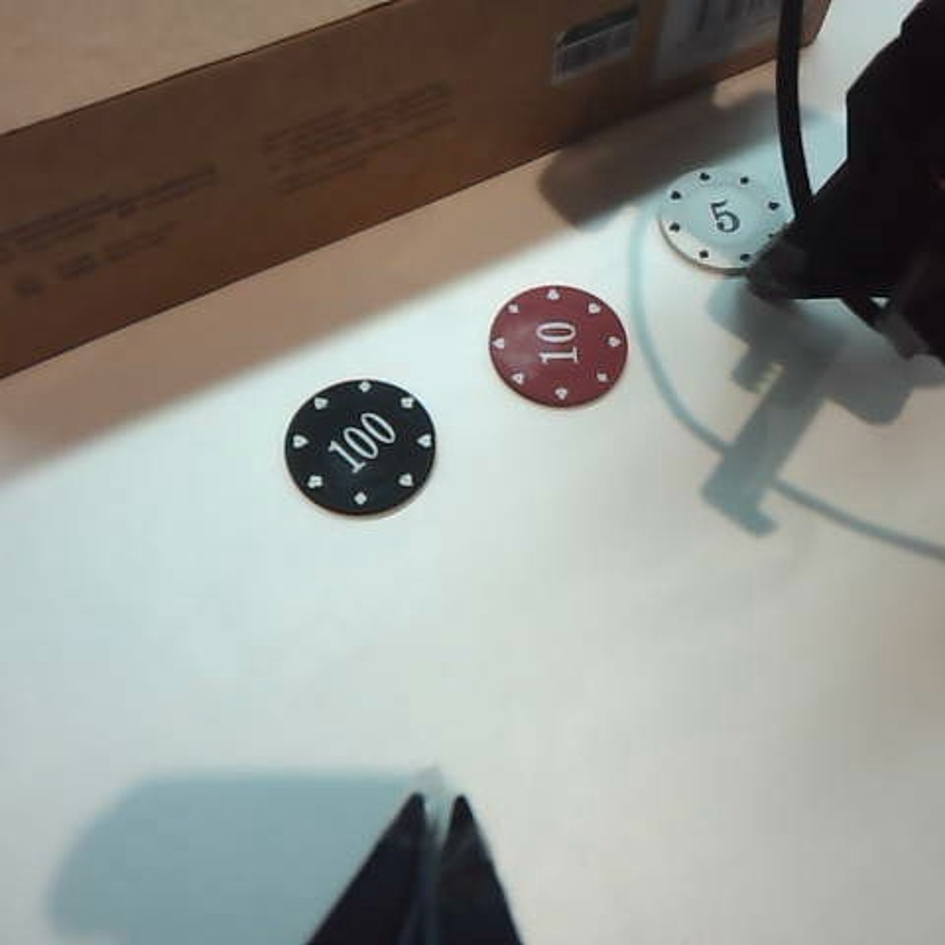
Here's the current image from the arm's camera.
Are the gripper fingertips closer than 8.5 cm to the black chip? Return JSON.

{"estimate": false}

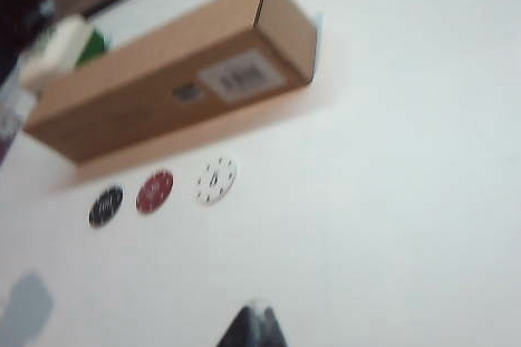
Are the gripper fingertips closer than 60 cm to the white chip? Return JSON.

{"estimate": true}

